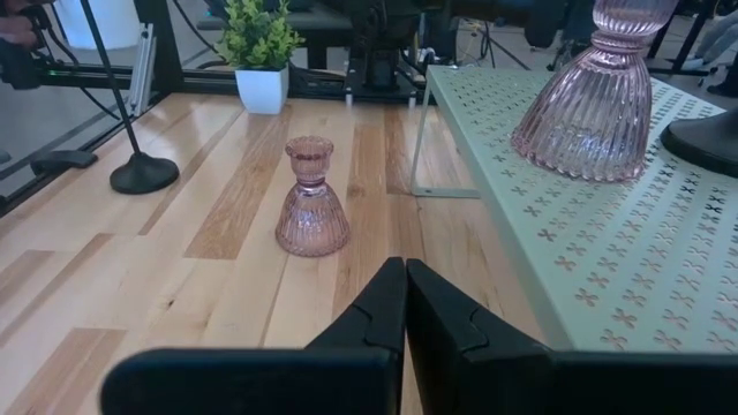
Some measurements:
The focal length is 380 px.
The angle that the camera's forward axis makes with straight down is 55°.
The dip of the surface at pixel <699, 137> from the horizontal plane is 23°.
